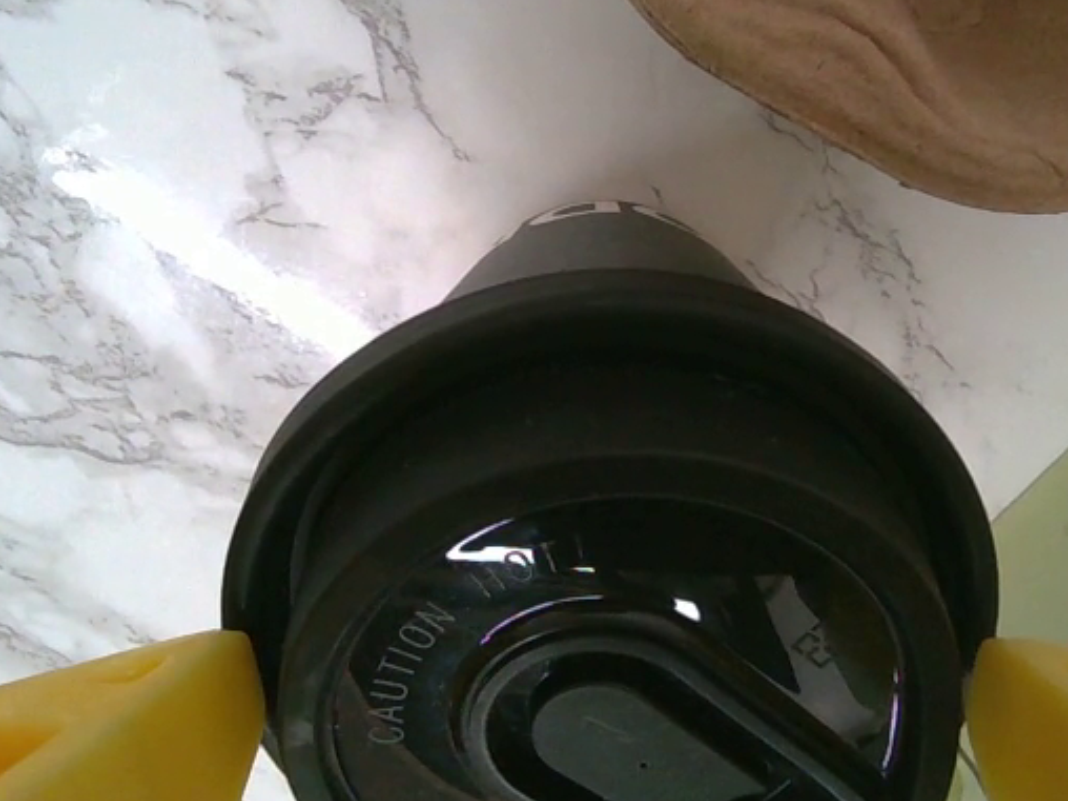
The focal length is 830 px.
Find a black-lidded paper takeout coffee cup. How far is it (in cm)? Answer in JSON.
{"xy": [608, 564], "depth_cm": 8.3}
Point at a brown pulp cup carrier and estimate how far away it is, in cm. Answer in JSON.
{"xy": [1029, 59], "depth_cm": 12.8}
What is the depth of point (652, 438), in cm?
7.9
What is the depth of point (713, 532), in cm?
8.3
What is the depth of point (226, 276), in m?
0.190
